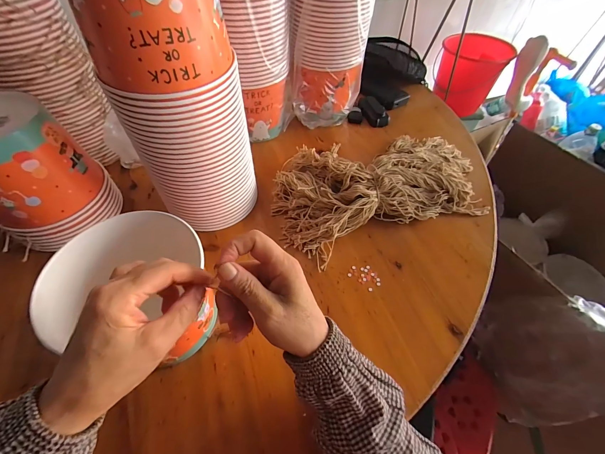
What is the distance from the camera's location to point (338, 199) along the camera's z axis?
0.478 metres

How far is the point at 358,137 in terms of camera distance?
67.3 centimetres

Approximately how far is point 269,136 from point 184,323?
1.682ft

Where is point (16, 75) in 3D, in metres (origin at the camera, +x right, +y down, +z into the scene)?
(-0.436, -0.231, 0.427)

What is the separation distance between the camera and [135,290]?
19.7 cm

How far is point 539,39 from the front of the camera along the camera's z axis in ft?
3.758

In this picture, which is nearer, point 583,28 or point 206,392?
point 206,392

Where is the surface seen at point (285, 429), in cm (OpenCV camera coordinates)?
(-1.9, 23.3, 32.2)

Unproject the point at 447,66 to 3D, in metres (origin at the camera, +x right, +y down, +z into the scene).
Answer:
(0.671, -0.744, 1.301)

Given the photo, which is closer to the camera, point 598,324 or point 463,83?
point 598,324

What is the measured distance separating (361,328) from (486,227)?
0.306m

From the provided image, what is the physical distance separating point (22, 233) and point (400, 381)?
1.914 ft

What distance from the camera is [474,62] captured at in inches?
50.54

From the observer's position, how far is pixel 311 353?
0.768 ft

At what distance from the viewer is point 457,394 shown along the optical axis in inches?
22.94

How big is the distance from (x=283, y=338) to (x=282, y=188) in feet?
1.059

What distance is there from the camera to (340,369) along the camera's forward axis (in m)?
0.238

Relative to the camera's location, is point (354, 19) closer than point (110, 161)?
Yes

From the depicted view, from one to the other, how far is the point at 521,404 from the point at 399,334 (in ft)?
1.470

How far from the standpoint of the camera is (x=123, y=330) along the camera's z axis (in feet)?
0.614

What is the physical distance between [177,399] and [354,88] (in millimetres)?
670

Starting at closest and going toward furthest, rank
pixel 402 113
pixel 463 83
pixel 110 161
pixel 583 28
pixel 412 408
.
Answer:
pixel 412 408 < pixel 110 161 < pixel 402 113 < pixel 463 83 < pixel 583 28

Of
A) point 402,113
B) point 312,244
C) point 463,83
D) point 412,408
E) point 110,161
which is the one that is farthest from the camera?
point 463,83
